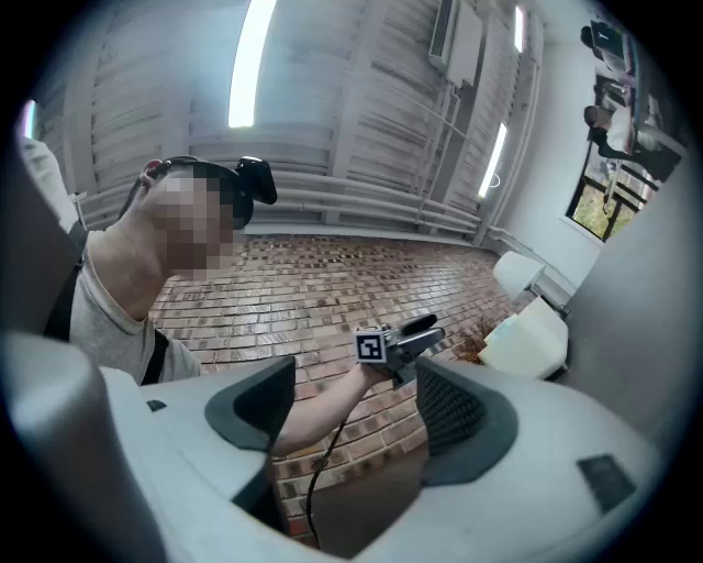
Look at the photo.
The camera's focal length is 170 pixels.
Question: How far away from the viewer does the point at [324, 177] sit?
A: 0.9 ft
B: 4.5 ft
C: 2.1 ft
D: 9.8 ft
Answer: B

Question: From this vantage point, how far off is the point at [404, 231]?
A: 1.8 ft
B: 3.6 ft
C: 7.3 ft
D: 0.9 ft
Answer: C

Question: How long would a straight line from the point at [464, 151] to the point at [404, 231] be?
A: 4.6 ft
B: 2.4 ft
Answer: A

